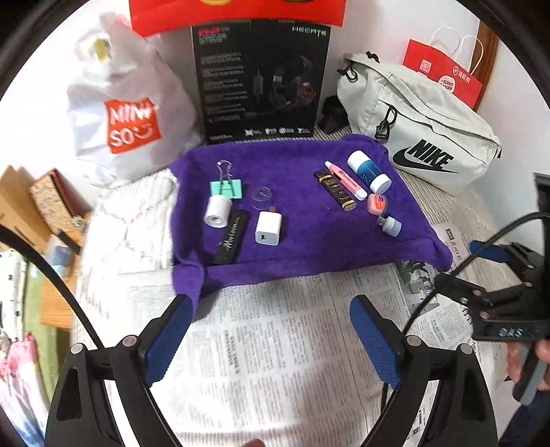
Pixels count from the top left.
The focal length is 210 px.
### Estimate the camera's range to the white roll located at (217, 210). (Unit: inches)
Around 9.6 inches

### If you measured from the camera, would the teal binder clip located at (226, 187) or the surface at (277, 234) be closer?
The surface at (277, 234)

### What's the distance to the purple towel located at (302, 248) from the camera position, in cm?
Around 25.2 centimetres

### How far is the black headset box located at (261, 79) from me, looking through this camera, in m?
Around 0.268 metres

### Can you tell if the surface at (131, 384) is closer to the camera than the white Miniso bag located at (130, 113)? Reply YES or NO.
YES

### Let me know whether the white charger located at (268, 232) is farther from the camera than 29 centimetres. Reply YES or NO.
NO

